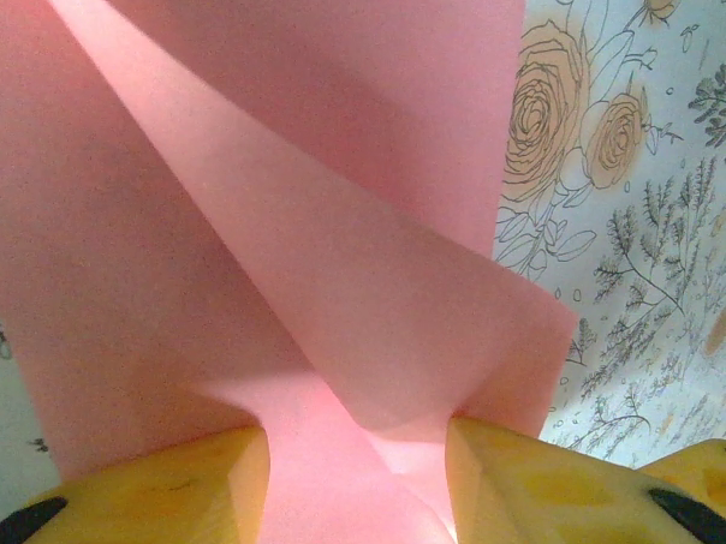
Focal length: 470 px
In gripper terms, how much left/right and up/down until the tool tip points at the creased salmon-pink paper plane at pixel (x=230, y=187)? 0.7 inches to the left and 2.1 inches up
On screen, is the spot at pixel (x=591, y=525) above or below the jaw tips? below
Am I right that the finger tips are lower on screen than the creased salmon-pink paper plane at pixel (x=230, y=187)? yes
